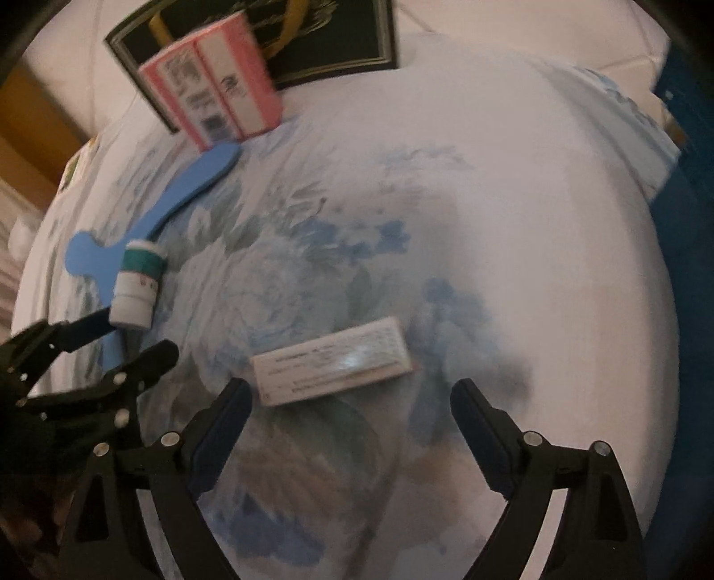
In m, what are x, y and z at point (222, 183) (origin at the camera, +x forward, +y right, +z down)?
(0.186, -0.103, -0.096)

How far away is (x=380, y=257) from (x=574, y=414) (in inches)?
5.67

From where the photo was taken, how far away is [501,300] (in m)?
0.131

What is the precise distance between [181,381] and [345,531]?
0.423 ft

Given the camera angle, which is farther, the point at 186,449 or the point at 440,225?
the point at 440,225

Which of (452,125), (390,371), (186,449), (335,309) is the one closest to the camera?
(186,449)

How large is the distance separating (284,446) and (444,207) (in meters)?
0.162

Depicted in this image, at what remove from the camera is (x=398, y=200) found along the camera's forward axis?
15.8cm

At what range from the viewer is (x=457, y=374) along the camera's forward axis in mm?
124

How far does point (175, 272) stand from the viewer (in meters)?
0.167

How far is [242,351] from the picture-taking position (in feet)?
0.469

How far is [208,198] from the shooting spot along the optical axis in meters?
0.184

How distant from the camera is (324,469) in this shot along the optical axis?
0.119 meters

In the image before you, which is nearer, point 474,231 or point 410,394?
point 410,394

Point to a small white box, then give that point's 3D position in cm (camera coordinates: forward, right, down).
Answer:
(335,365), at (12.2, -0.7, 2.8)

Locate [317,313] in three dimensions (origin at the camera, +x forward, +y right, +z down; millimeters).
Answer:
(143, -18, 5)

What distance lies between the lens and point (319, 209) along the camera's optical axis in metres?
0.163
